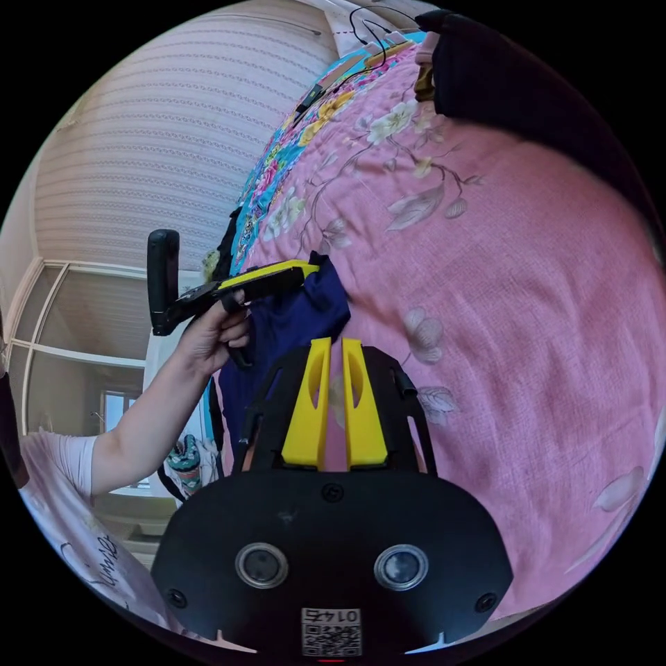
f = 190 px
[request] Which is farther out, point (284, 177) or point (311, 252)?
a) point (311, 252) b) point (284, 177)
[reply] b
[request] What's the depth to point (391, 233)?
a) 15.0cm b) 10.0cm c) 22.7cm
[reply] a
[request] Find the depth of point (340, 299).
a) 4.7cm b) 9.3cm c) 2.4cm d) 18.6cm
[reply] d
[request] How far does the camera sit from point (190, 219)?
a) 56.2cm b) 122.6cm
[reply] b
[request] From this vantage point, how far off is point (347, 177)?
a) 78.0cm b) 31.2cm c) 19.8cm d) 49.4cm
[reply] c
